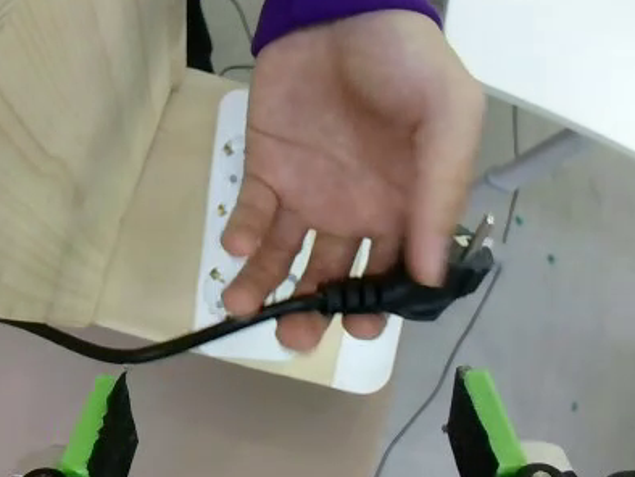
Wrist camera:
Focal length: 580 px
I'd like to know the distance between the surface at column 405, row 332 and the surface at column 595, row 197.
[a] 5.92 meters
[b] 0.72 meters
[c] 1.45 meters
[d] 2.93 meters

[b] 0.72 meters

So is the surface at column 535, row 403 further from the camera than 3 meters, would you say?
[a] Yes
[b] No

[b] No

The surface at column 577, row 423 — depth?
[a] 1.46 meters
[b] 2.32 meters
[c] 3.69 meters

[a] 1.46 meters

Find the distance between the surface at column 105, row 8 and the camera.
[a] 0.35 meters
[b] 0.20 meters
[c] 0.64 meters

[b] 0.20 meters

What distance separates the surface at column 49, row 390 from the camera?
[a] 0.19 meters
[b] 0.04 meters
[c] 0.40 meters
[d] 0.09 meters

[c] 0.40 meters

